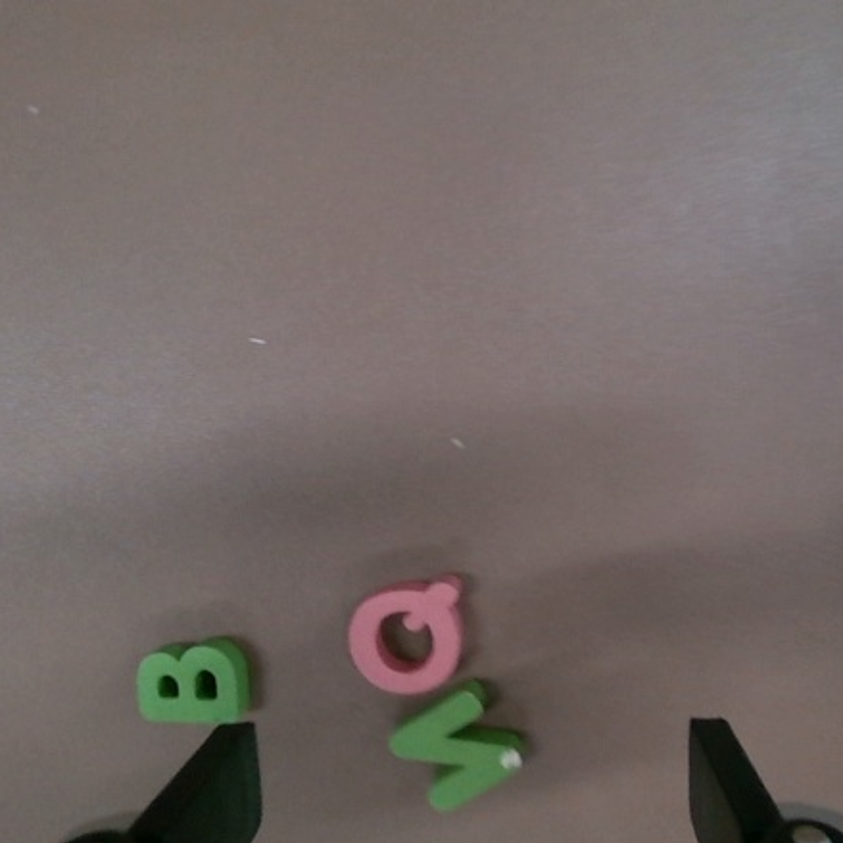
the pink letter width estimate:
1.3 in
